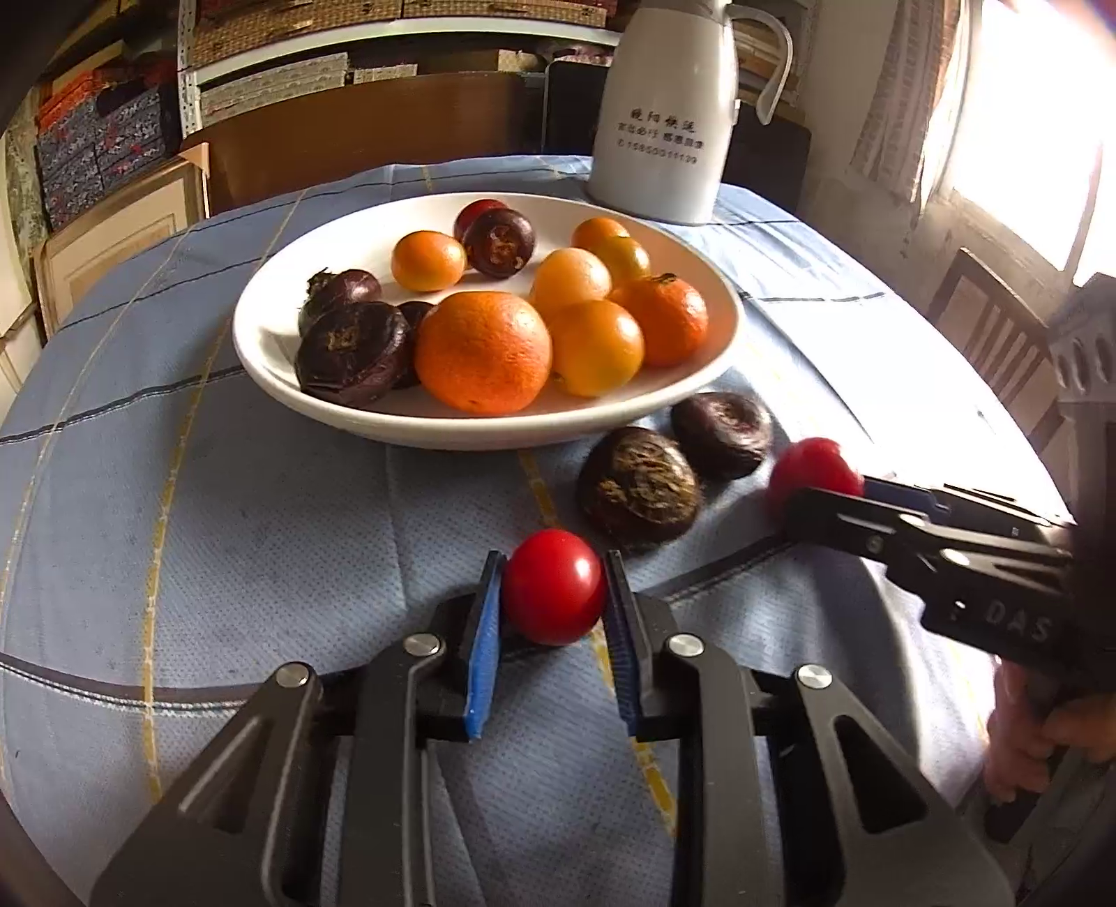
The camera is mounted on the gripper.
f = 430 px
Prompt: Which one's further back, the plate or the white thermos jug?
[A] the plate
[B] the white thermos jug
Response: B

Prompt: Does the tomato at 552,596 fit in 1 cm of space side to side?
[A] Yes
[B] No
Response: B

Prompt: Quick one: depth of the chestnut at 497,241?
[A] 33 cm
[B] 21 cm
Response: B

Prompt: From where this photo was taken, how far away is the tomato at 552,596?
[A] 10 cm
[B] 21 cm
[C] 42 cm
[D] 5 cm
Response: A

